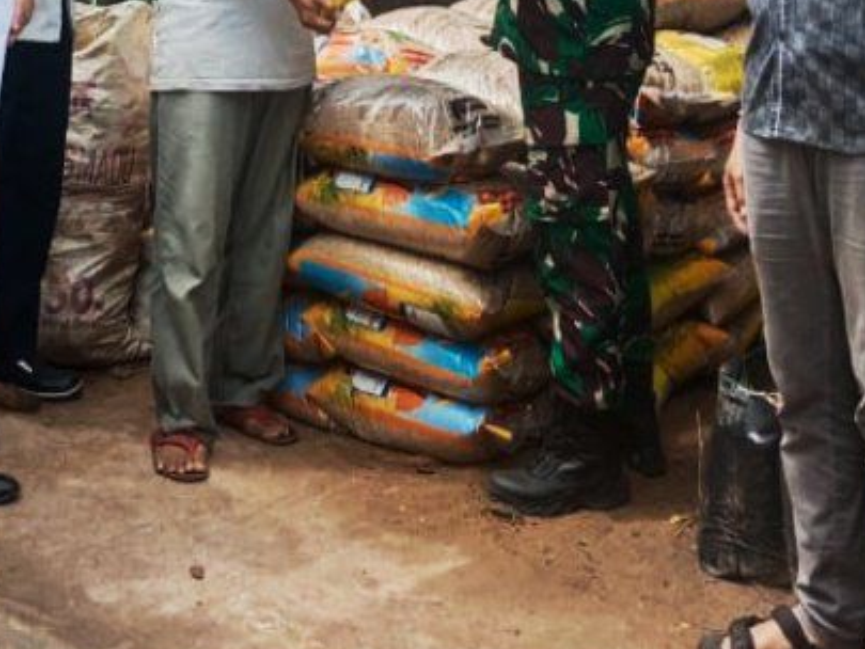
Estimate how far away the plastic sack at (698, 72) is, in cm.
498.2
